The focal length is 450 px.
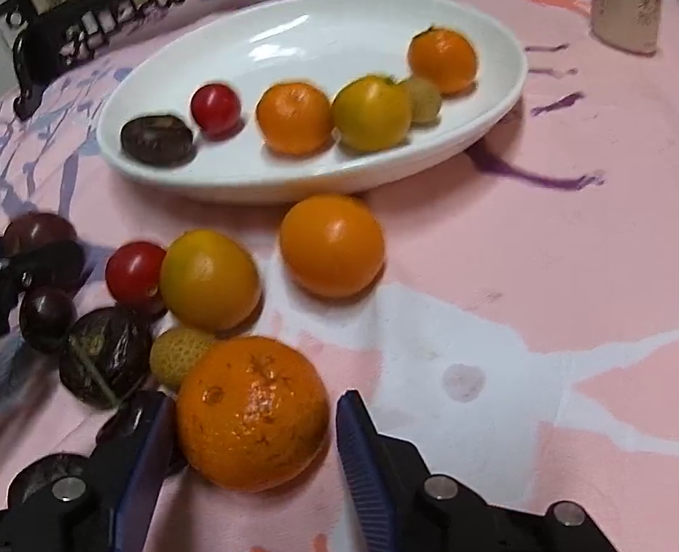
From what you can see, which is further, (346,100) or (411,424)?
(346,100)

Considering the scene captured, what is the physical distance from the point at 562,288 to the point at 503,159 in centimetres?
8.0

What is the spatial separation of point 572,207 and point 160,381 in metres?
0.184

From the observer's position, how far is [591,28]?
12.17 inches

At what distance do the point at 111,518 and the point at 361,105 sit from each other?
0.175 m

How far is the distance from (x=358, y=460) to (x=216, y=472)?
0.038m

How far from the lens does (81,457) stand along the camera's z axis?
12.2 centimetres

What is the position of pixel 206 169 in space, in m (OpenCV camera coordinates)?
(-0.068, -0.056, 0.222)

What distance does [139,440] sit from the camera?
8.6cm

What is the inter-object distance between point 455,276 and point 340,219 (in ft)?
0.164

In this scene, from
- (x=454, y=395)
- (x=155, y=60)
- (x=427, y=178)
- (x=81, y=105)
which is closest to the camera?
(x=454, y=395)

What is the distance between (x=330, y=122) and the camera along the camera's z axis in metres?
0.205

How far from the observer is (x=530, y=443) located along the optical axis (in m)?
0.123

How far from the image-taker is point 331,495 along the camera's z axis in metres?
0.122

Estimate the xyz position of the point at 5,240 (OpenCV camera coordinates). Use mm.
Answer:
(-168, -20, 181)

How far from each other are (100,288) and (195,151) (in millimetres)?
94

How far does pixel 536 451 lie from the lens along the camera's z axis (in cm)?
12.1

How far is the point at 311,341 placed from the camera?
15.7 centimetres

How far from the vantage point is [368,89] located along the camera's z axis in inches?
7.26

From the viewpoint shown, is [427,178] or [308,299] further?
[427,178]

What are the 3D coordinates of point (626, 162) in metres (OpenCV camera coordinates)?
(0.154, -0.059, 0.195)

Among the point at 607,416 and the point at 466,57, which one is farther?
the point at 466,57

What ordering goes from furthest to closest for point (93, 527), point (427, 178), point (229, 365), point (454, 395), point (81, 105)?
point (81, 105) > point (427, 178) > point (454, 395) > point (229, 365) > point (93, 527)
